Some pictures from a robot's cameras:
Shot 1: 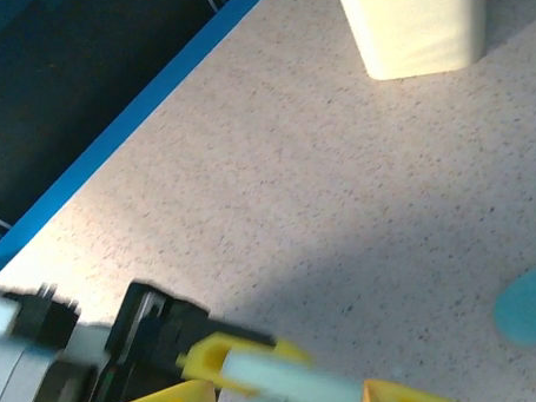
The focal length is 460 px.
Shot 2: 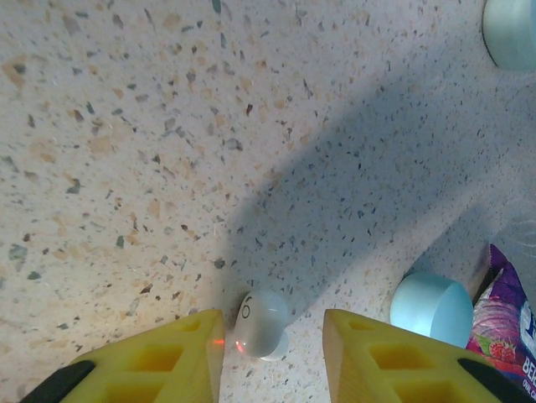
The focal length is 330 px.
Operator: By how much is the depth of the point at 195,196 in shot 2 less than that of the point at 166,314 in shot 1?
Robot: 114 millimeters
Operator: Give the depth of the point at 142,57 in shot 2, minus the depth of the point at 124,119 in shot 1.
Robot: -577 millimeters
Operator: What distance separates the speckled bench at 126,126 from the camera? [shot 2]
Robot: 79 millimeters
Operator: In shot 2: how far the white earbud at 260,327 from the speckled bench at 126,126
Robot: 65 millimeters
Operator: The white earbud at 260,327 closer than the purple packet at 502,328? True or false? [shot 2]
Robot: true
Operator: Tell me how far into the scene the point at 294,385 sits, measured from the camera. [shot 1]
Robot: 133 millimeters
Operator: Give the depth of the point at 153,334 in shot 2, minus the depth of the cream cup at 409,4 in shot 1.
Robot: -327 millimeters
